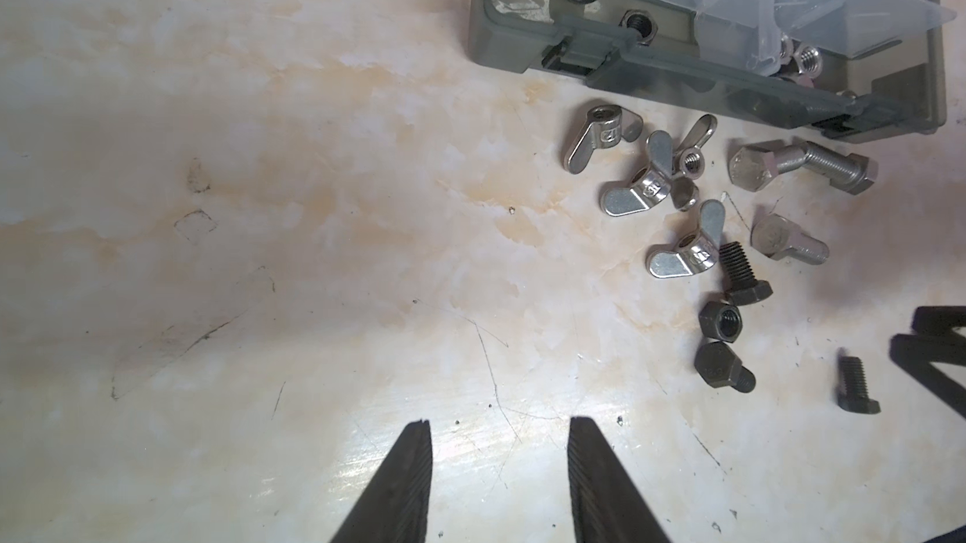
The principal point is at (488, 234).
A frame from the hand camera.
### Give the vector from the gripper fingertips to the black bolt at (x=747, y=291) in centimetres, in the camera frame with x right, y down, z forward.
14.6, -1.6, 12.7

